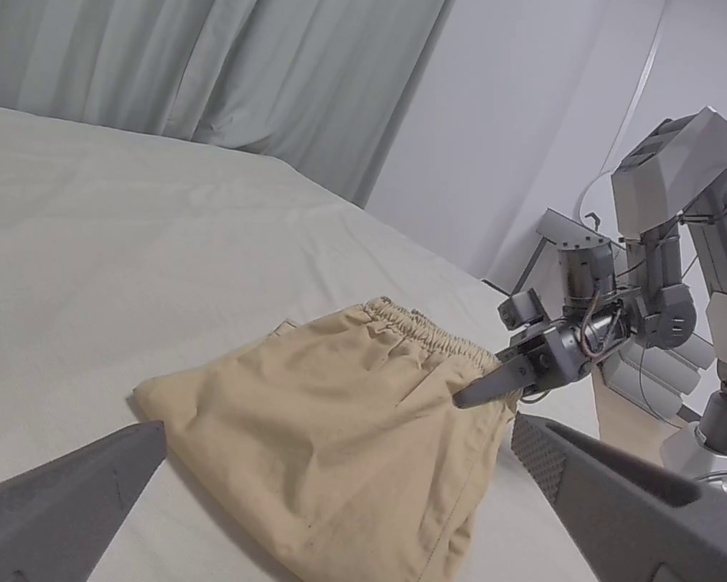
How far off is the point at x=531, y=14 from the point at x=499, y=135, in feet? Leave out the unit. 2.5
camera to the point at x=499, y=135 distance pls
Measure in feet. Leave out the unit. 6.5
Report the depth value at the point at x=380, y=229. Measure in feet. Leave out the unit. 4.1
the depth at the point at x=289, y=67, in feet? Leave out the unit. 4.4
Which is farther out, the point at x=531, y=14 or the point at x=118, y=176? point at x=531, y=14
Work out how far the point at x=66, y=297 is from the camera's viewpoint. Measure in feet. Leave out the unit. 1.0
